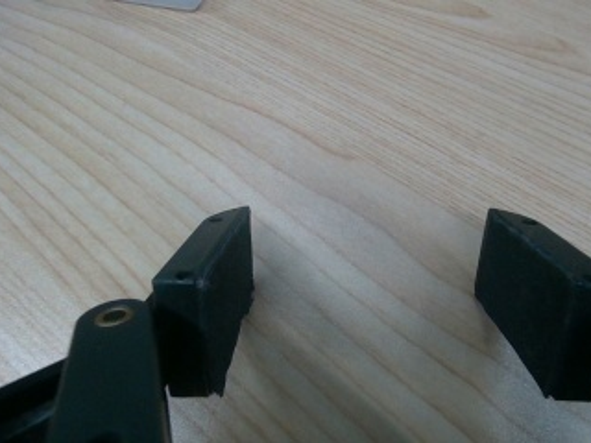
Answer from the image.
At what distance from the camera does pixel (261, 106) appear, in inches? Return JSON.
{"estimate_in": 6}
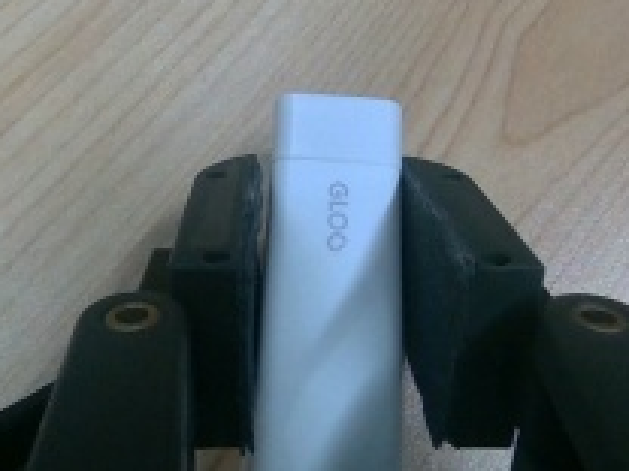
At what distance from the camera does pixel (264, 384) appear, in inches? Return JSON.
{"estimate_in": 3}
